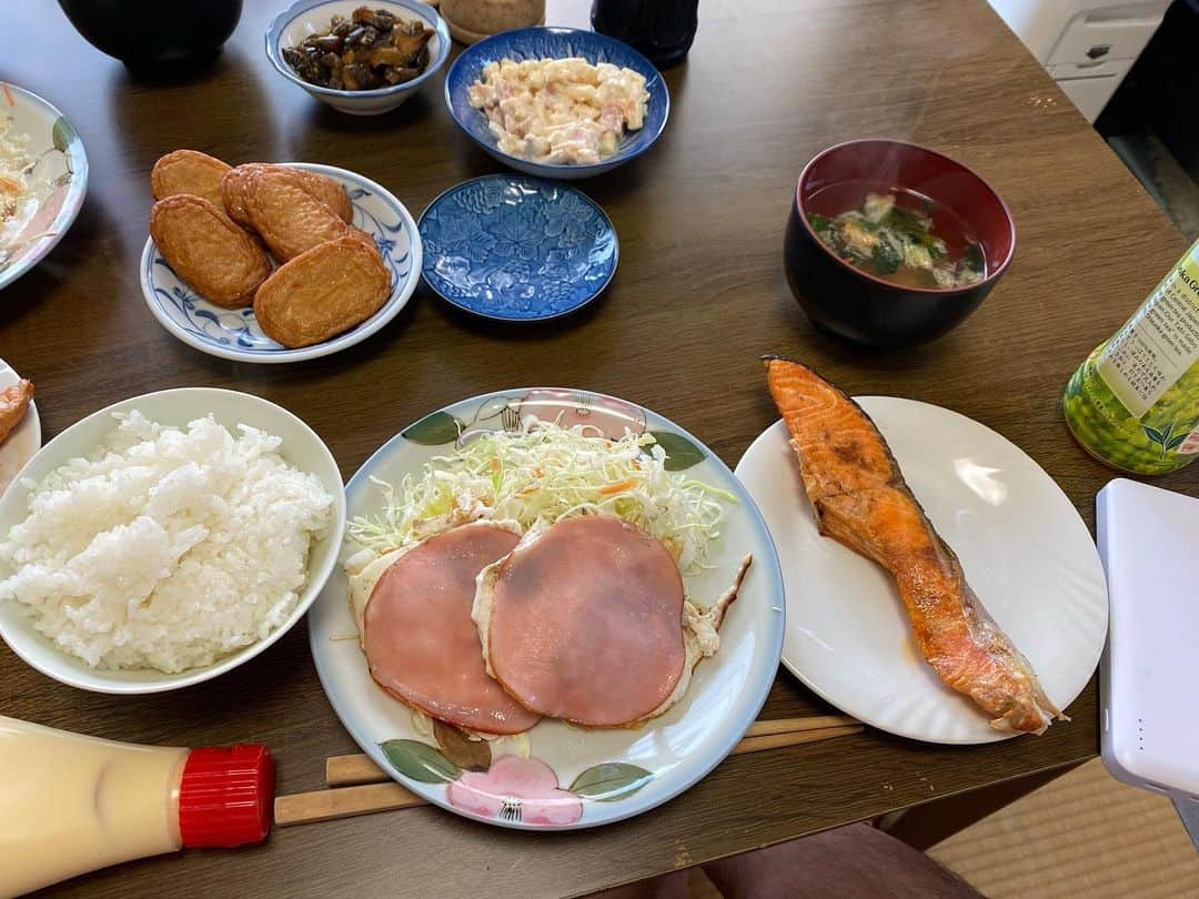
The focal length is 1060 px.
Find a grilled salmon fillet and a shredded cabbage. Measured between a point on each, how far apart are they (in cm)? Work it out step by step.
Grilled salmon fillet: at (903, 545), depth ≈ 55.6 cm
Shredded cabbage: at (551, 491), depth ≈ 56.1 cm
Offset in the image plane ≈ 18.8 cm
Depth offset = 56.1 - 55.6 = 0.5 cm
Distance = √(offset in the image plane² + depth offset²) = √(18.8² + 0.5²) = 18.8 cm
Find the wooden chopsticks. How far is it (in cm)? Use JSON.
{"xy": [390, 796], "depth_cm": 48.5}
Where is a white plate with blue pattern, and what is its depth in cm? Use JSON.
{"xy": [244, 325], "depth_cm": 63.2}
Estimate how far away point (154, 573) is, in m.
0.478
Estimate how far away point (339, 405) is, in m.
0.628
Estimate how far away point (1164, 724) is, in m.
0.522
